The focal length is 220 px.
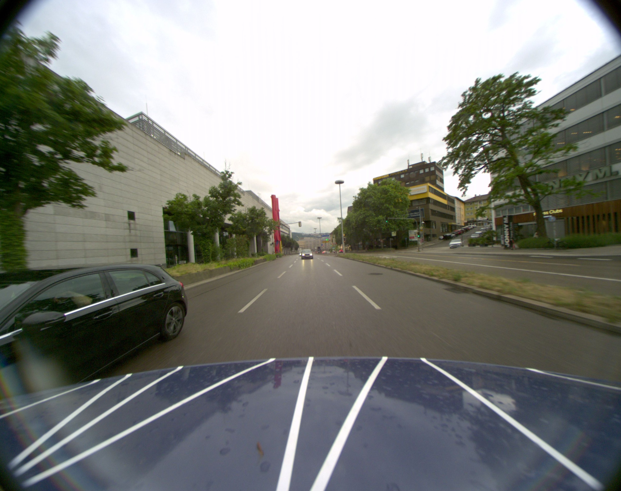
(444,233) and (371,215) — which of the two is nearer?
(371,215)

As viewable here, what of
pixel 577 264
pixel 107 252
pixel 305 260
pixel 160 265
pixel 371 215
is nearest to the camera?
pixel 577 264

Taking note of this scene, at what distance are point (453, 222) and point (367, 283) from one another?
86.1m

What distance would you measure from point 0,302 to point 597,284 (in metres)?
13.3

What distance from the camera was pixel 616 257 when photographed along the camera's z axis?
1289 cm

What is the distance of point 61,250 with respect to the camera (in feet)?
41.6

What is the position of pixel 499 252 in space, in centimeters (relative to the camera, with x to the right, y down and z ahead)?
(1804, 47, 2097)

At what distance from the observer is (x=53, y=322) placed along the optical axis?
103 inches

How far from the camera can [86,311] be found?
2596 millimetres

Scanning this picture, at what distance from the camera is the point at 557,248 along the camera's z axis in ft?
61.7

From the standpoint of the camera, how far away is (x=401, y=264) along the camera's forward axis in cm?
1432

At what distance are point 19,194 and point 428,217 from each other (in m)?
71.0

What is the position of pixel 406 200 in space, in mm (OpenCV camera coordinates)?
(23863, -11939, 54918)

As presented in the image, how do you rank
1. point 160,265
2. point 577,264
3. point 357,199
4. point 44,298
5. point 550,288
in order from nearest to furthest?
point 44,298, point 550,288, point 577,264, point 160,265, point 357,199

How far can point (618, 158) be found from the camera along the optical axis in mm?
20016

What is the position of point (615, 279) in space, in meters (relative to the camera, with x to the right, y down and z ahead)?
(10.87, 1.11, 7.81)

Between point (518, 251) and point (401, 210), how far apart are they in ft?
143

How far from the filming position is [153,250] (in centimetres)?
1982

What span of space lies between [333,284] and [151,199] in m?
19.9

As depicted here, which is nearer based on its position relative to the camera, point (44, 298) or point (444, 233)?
point (44, 298)

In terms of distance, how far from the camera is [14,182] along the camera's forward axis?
672 centimetres

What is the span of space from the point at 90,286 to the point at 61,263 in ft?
50.3

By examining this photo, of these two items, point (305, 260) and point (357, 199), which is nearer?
point (305, 260)
